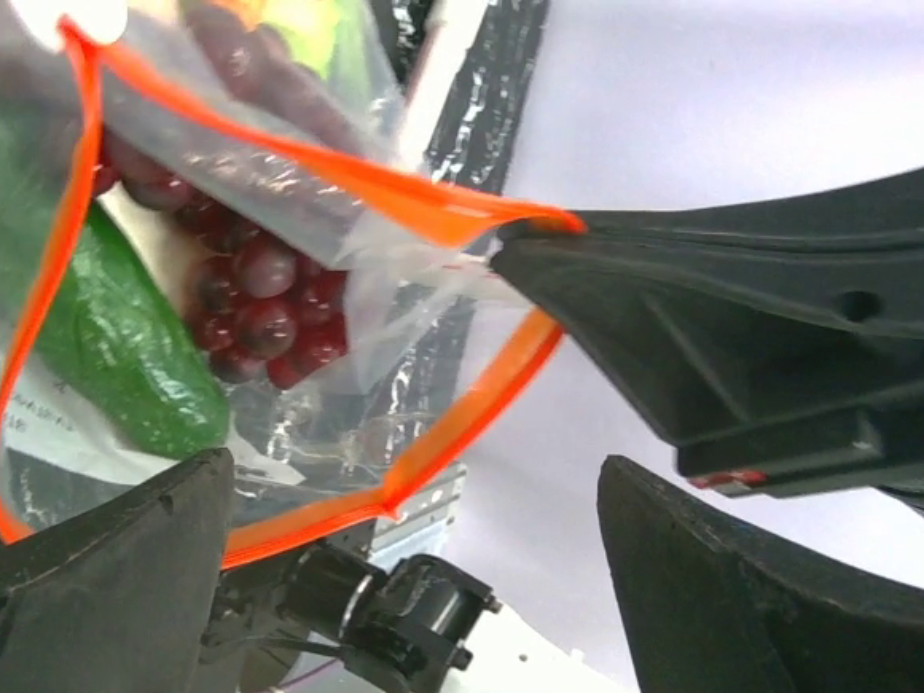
100 mm forward along the gripper axis — would that still leave it short of the dark green cucumber? True or false?
Answer: false
Work out how far left or right the dark green cucumber is from the claw. I need it in mm.
Answer: left 88 mm
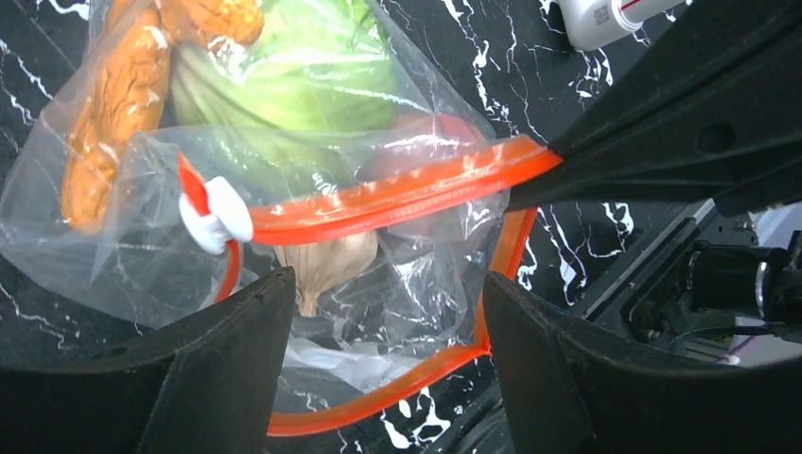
Work out how far left or right the garlic bulb is from the claw. I need it in mm.
Answer: left 24 mm
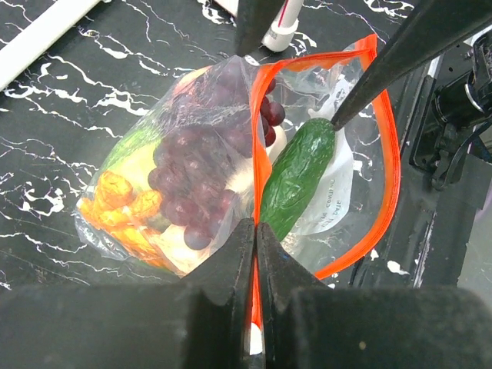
Work out how far left or right the cucumber at (303, 161) is from the claw. I need it in mm.
Answer: right 35 mm
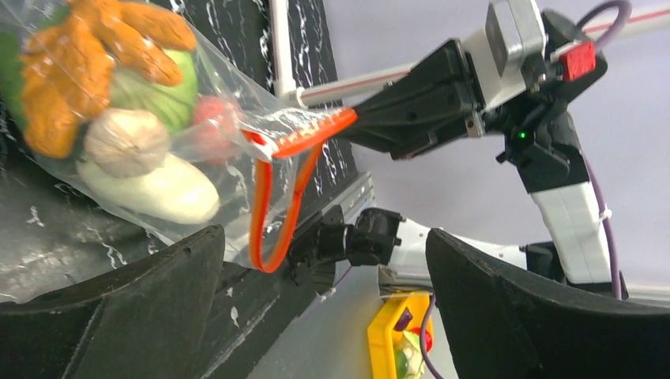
Work out how far left or right the bag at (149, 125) is from the claw. I need it in mm.
Answer: left 116 mm
